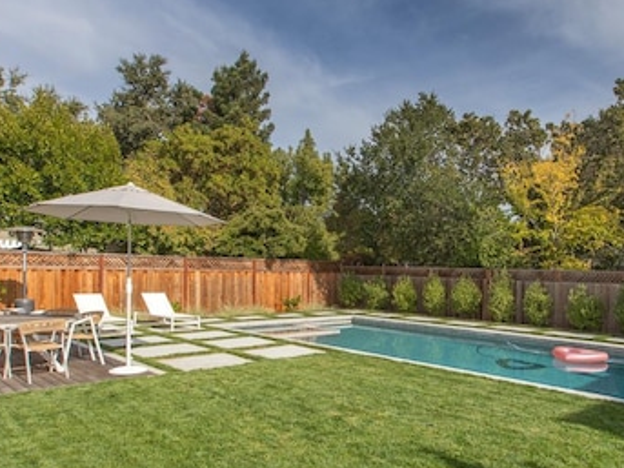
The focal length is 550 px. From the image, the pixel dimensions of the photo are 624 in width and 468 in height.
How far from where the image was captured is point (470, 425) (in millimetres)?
4502

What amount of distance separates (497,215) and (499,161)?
10.3 m

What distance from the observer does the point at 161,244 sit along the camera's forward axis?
1885 centimetres

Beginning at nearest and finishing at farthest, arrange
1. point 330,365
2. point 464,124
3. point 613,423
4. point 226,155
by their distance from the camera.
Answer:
1. point 613,423
2. point 330,365
3. point 226,155
4. point 464,124

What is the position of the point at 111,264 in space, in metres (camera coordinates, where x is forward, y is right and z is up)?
(14.31, -4.82, -0.79)

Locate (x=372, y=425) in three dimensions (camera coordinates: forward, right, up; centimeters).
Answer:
(456, 51, -161)

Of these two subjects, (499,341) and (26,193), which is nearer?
(499,341)

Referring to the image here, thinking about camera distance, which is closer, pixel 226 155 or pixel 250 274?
pixel 250 274

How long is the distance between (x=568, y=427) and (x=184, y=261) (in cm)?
1276

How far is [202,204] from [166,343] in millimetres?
10691

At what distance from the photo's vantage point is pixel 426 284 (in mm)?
15865

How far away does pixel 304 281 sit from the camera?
18172 millimetres

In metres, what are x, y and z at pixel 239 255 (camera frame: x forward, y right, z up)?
(18.48, -2.29, -0.74)

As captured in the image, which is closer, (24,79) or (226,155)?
(226,155)

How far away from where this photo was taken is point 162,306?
39.3 feet

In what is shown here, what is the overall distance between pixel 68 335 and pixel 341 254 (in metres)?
15.0

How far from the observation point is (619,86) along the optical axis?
22.8 metres

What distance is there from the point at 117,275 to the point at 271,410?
34.1 feet

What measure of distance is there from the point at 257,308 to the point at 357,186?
577 cm

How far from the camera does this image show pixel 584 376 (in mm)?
8094

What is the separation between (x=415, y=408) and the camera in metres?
5.10

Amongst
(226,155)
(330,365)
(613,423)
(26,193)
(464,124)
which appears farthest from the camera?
(464,124)

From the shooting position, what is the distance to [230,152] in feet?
66.8
